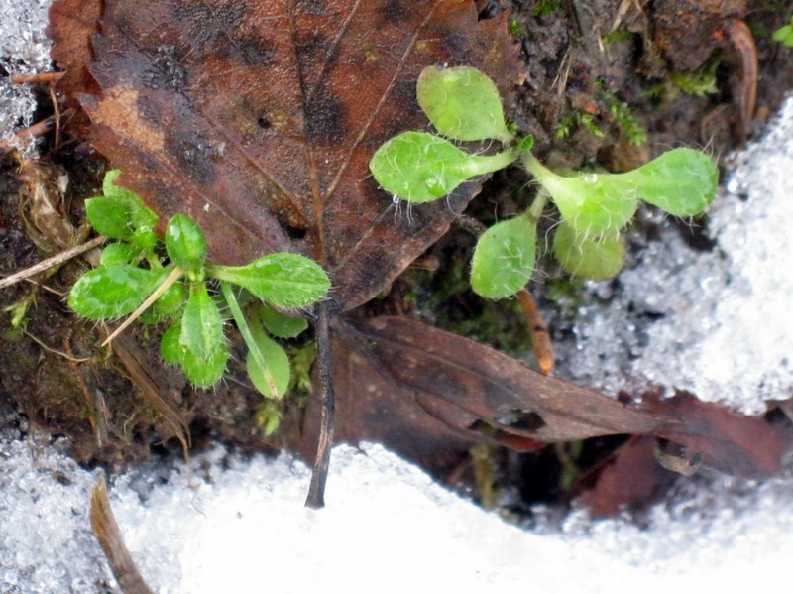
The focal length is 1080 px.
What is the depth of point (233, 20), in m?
0.114
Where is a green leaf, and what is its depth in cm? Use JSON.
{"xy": [627, 188], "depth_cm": 12.2}
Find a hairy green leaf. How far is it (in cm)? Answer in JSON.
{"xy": [428, 166], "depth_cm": 11.7}
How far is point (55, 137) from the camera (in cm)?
12.0
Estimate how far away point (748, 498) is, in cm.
14.4
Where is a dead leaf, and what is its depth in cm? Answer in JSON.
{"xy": [457, 394], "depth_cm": 13.1}
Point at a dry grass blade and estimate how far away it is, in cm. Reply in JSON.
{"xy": [151, 388], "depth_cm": 12.8}
